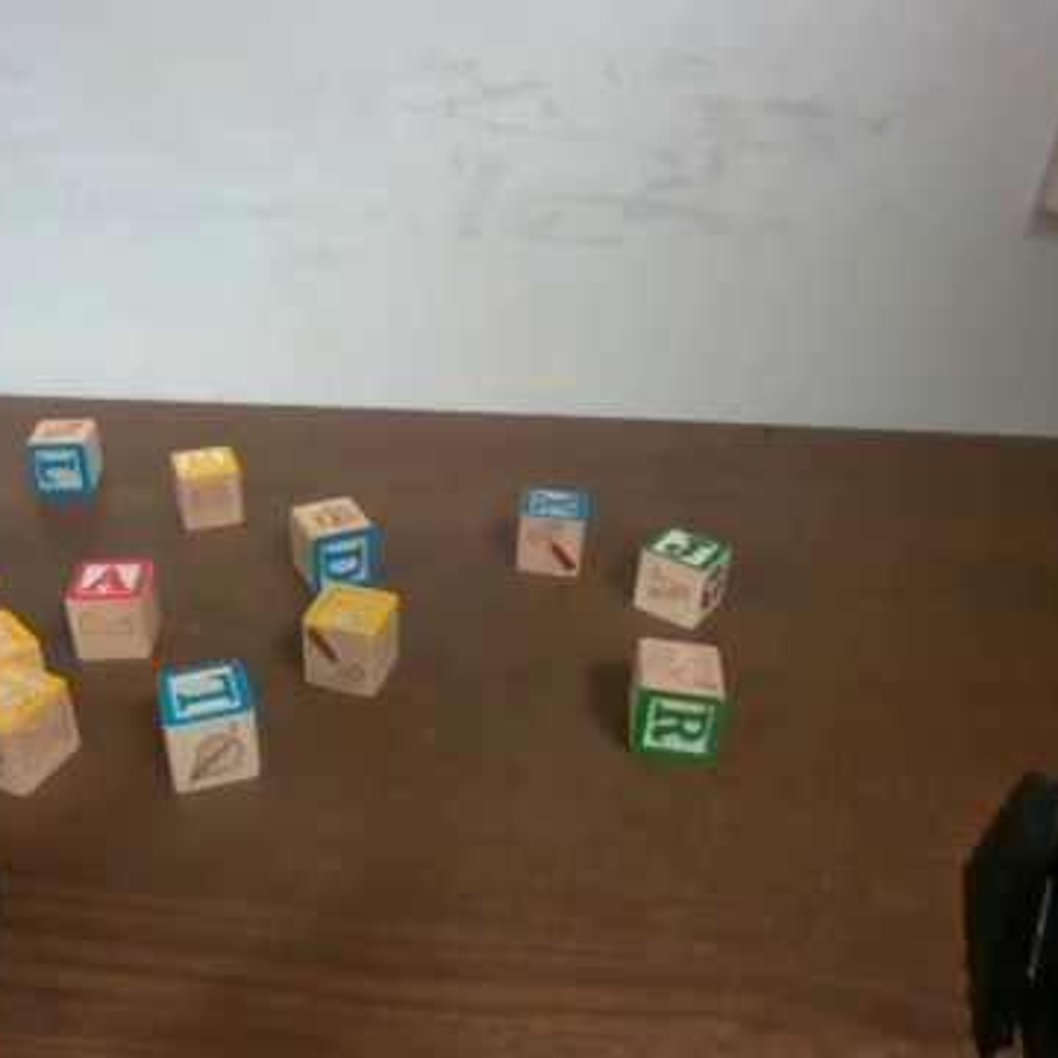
- how wide the cube is in millimetres? Tell me briefly.
- About 35 millimeters.
- Tell me how far into the scene the cube sits, measured from the camera. [millimetres] Answer in a sentence.
- I'd estimate 383 millimeters.
